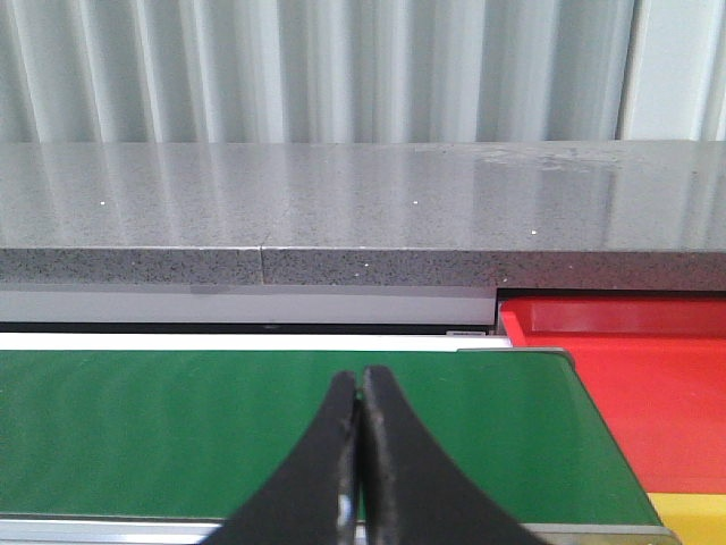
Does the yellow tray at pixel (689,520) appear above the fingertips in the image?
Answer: no
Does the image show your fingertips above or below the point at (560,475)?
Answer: above
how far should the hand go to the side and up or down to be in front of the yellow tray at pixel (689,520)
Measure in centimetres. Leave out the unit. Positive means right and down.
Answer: [17.3, 16.6]
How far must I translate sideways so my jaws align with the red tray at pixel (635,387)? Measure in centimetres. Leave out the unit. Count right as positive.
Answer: 22.1
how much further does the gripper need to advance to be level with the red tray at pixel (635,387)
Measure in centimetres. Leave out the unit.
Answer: 29.9
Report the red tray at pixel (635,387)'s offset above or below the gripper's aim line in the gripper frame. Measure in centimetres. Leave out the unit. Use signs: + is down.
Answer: 18.9
